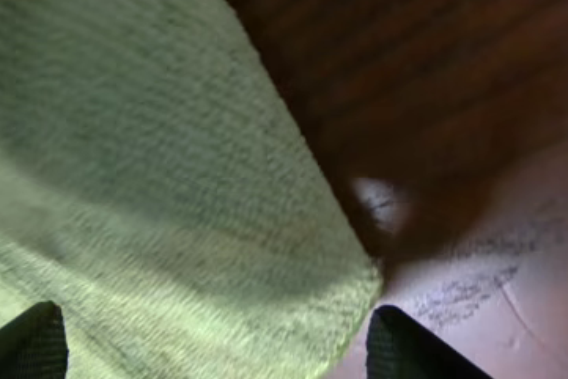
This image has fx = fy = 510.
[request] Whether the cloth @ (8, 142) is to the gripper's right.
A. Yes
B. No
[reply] B
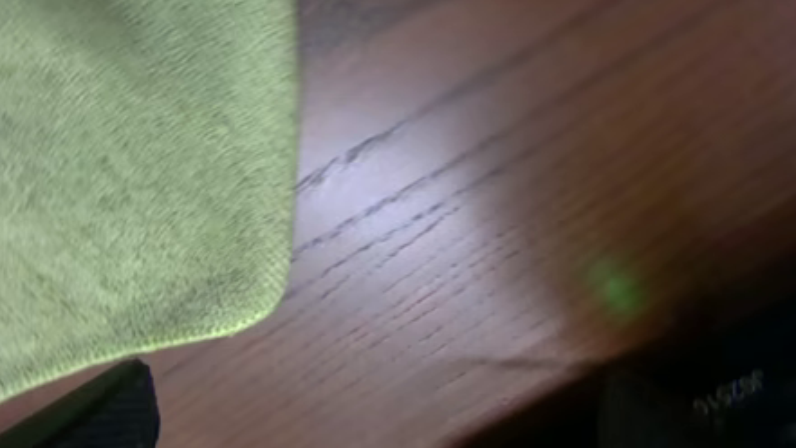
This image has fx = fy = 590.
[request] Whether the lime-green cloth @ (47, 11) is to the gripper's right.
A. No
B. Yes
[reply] A
